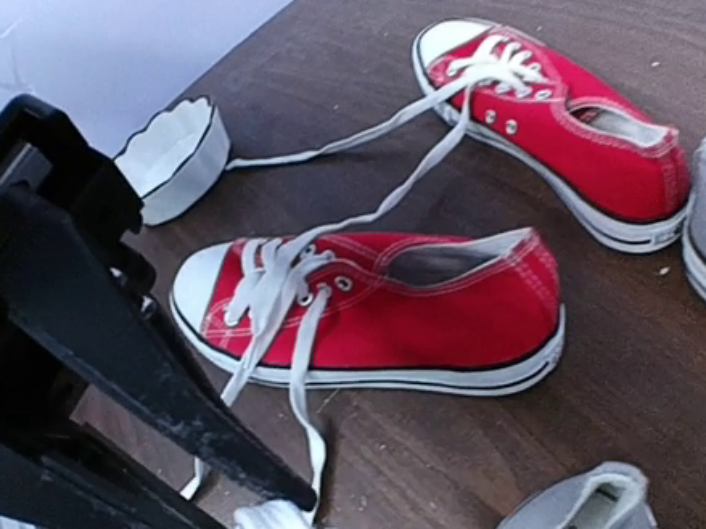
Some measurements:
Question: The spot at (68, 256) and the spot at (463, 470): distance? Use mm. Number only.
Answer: 209

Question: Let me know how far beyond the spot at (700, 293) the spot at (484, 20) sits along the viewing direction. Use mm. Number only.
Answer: 224

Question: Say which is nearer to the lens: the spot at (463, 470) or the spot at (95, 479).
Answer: spot at (95, 479)

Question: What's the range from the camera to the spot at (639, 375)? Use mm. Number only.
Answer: 232

